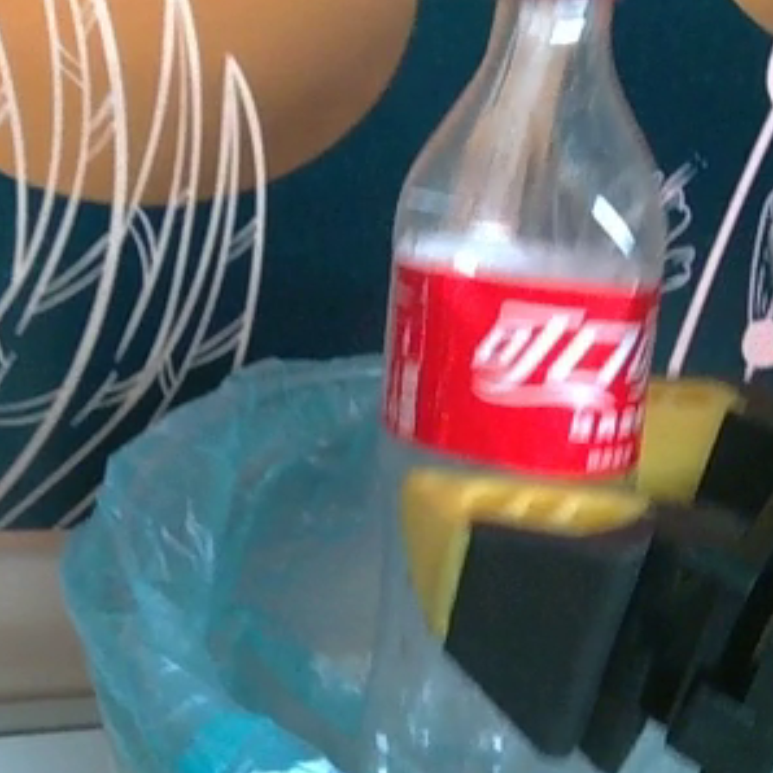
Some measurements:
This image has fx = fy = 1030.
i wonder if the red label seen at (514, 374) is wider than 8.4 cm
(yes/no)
no

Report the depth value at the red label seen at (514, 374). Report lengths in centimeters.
23.4 cm

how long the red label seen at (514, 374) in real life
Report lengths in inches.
2.4 in

